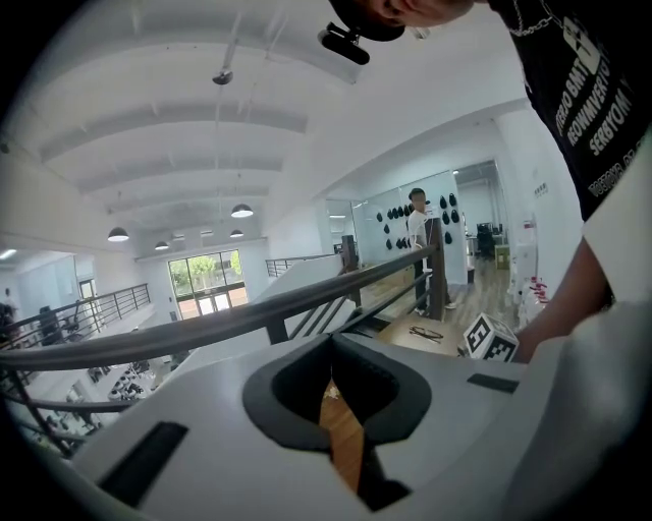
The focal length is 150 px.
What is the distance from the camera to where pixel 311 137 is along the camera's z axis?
255.0 cm

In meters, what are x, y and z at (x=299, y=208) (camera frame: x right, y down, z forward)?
(-0.718, -1.309, 3.764)

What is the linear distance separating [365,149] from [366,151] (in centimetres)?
3.5

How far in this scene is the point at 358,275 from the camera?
650 mm

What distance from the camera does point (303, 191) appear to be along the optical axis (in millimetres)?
3222

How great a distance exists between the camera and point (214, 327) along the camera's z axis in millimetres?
342

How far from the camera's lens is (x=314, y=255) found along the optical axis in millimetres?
3681

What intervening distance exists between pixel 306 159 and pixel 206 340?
3.427m

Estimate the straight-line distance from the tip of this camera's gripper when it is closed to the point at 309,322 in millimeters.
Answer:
2155

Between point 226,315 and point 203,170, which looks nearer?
point 226,315

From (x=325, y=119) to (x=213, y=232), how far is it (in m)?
5.022

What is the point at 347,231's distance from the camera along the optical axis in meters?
4.481

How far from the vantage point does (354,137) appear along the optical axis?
1844 mm

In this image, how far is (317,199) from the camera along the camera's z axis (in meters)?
3.322

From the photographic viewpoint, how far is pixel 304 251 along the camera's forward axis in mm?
4028

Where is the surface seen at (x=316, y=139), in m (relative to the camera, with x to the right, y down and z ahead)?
(-0.205, -2.251, 2.460)

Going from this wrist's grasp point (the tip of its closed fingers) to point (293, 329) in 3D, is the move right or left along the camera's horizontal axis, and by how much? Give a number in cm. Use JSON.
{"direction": "left", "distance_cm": 45.5}

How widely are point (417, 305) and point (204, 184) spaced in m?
5.409

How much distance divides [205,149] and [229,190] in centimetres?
194.1

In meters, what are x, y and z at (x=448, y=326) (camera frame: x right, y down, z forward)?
(0.525, 0.290, 0.534)

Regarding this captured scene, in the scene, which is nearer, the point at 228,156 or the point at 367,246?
the point at 228,156

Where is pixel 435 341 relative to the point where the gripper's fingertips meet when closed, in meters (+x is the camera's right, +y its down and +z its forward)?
(0.407, 0.263, 0.368)

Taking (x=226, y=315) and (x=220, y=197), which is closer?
(x=226, y=315)

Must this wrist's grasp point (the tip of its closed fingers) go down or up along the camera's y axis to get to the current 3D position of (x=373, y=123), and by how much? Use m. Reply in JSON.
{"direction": "up", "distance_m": 1.791}

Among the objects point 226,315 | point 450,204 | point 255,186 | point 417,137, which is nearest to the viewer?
point 226,315

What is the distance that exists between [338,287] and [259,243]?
581.1 cm

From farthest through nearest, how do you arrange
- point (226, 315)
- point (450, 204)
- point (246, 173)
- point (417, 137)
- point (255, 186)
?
1. point (255, 186)
2. point (246, 173)
3. point (450, 204)
4. point (417, 137)
5. point (226, 315)
